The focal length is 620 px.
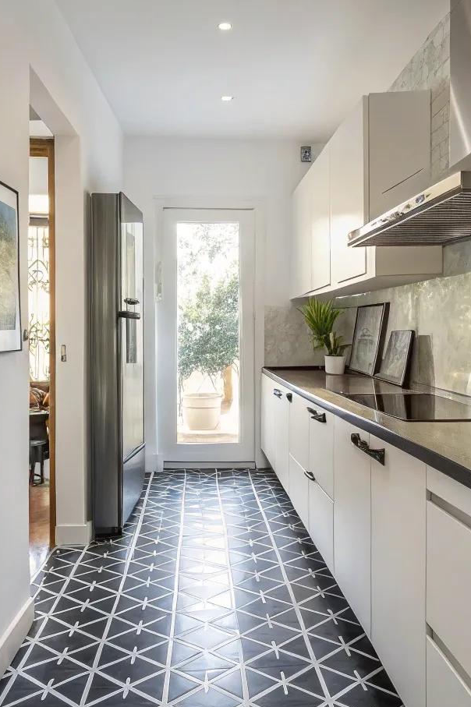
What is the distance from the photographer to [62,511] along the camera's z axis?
3.31 meters

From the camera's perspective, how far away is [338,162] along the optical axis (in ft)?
11.4

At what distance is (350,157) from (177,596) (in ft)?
7.47

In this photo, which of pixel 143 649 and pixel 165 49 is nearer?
pixel 143 649

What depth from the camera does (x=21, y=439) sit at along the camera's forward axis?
7.45 feet

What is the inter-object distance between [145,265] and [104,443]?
1.85 m

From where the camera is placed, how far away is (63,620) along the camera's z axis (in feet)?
7.99

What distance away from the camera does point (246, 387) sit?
509 cm

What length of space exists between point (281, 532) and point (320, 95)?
2737 mm

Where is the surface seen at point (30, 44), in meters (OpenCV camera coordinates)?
(-0.79, -1.19, 2.37)

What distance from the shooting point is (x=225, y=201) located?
5.00m

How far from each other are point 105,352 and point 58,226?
0.73 m

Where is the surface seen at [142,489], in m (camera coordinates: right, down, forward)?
(-0.67, 0.97, 4.38)

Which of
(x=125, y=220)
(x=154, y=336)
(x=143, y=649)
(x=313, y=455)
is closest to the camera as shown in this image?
(x=143, y=649)

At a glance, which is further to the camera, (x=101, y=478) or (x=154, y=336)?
(x=154, y=336)

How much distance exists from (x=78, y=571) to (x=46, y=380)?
2.97 meters

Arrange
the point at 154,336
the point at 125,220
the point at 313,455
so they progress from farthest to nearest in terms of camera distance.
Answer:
the point at 154,336 > the point at 125,220 > the point at 313,455

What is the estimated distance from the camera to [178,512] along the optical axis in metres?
3.91

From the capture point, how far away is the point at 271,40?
3.25 metres

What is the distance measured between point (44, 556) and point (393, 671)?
1981 millimetres

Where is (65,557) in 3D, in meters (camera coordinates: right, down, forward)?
(-0.88, 1.05, 3.14)

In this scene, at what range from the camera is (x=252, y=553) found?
3183 mm
